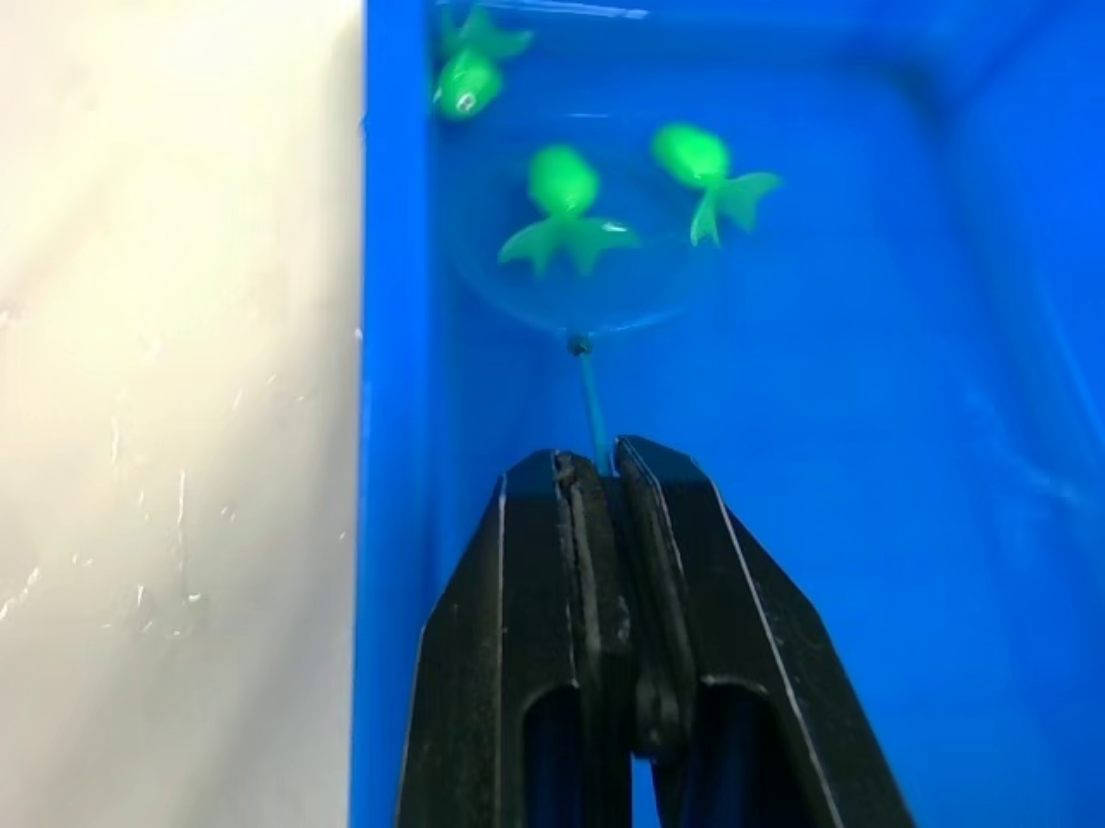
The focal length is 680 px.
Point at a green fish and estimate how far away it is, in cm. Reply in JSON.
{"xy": [556, 187], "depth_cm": 16.7}
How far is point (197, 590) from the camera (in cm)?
15.3
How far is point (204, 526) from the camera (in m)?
0.158
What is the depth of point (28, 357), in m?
0.165
